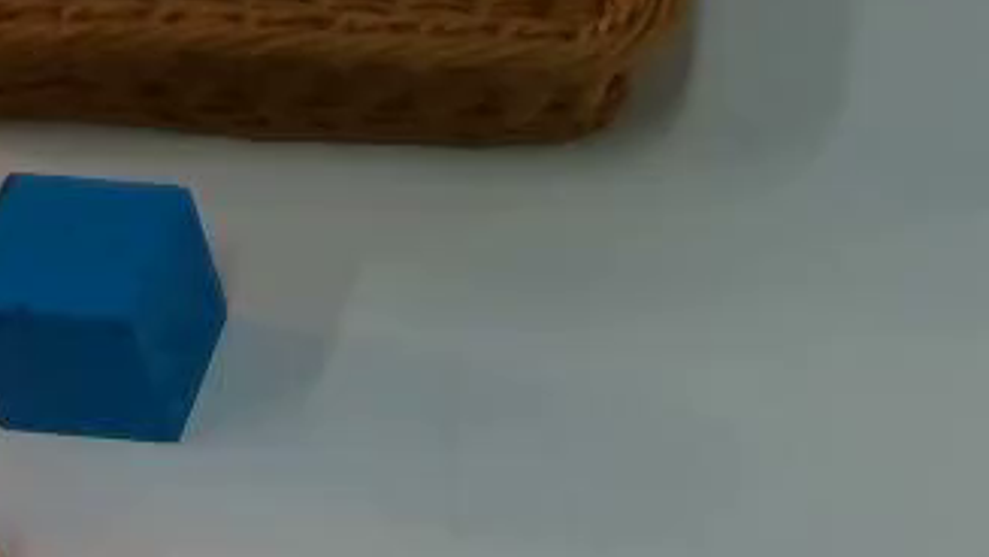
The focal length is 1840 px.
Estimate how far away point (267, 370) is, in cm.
51.0
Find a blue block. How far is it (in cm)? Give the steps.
Location: (83, 301)
Edges: (74, 434), (94, 181)
Span in the image = sqrt((94 - 74)^2 + (434 - 181)^2) = 254 px
True span: about 6.7 cm
Distance = focal length * true span / span in the image = 1840 * 6.7 / 254 = 48.5 cm
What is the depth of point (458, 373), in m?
0.51
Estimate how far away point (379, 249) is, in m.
0.54
